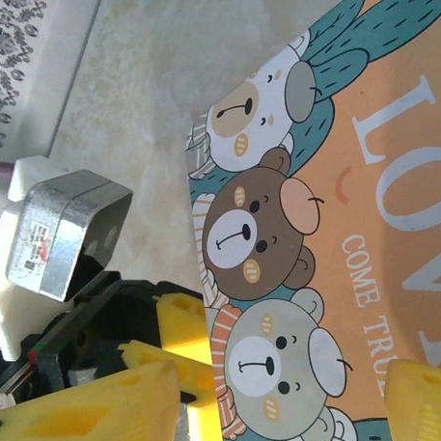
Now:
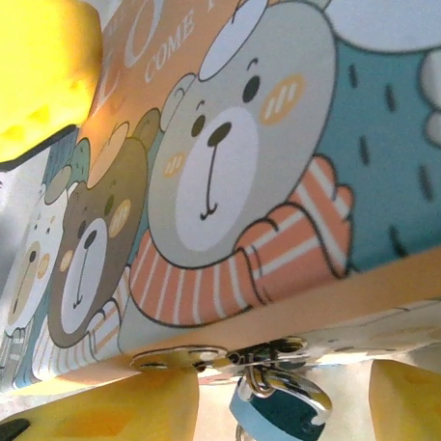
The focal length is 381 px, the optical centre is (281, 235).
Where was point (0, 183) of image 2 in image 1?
[22, 75]
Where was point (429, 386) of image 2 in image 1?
on the gripper
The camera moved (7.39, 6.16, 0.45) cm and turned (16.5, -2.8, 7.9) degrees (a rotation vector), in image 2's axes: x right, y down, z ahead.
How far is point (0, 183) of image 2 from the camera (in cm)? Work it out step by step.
Match in image 1: (22, 75)
Lens distortion: too large to triangulate
Estimated depth ≈ 54.5 cm
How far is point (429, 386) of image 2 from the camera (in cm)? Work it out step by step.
Match in image 1: it moves with the camera, so can't triangulate
Estimated depth ≈ 7.5 cm
